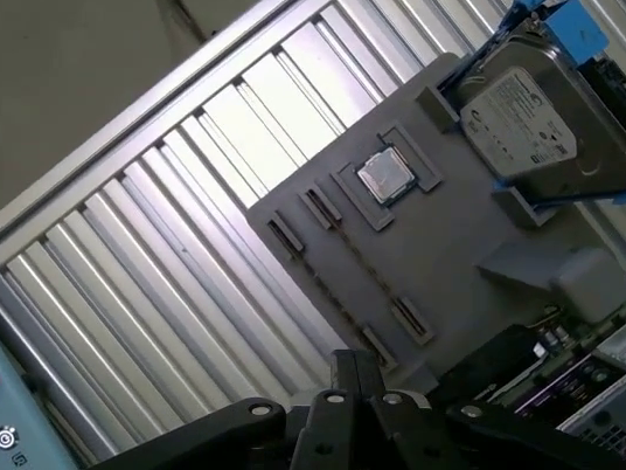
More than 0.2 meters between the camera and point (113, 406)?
Yes.
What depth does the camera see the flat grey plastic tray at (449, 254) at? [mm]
353
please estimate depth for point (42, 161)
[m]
1.107
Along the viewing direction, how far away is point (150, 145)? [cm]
36.2
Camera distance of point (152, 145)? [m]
0.362
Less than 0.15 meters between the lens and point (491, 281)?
No.
